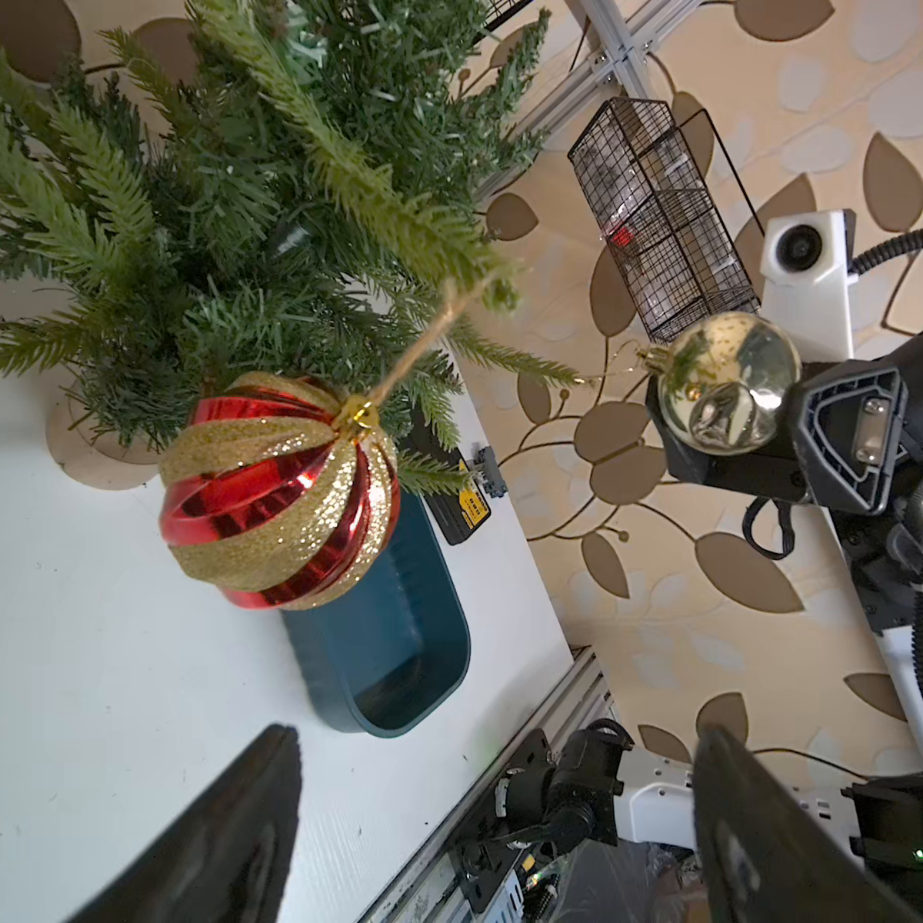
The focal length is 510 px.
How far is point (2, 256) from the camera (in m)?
0.202
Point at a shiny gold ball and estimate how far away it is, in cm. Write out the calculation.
Pixel: (728, 370)
Edges: (693, 325), (766, 443)
Span in the image = √((766 − 693)² + (443 − 325)²) = 139 px
Real span ≈ 5.7 cm
Distance from the camera = focal length × real span / span in the image = 510 × 5.7 / 139 = 20.9 cm
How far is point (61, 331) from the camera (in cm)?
20.4
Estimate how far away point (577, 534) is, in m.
0.848
